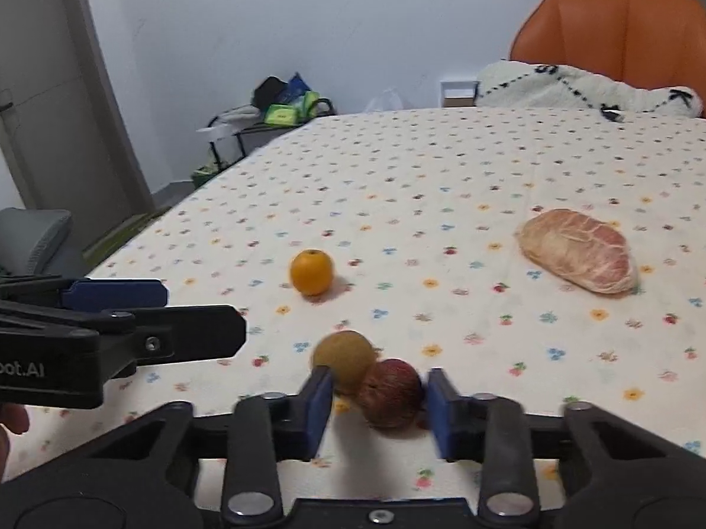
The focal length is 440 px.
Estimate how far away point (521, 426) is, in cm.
8.2
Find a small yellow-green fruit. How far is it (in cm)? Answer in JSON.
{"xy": [347, 351], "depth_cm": 17.3}
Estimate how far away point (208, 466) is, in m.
0.147
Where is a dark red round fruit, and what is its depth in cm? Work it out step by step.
Location: (390, 397)
Edge pixels: (376, 427), (406, 362)
Size in the image = √((406 - 376)² + (427 - 362)²) = 72 px
Actual size ≈ 2.7 cm
Distance from the camera = focal length × actual size / size in the image = 440 × 2.7 / 72 = 16.5 cm
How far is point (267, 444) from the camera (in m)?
0.075
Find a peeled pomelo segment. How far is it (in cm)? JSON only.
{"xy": [574, 245], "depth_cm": 21.6}
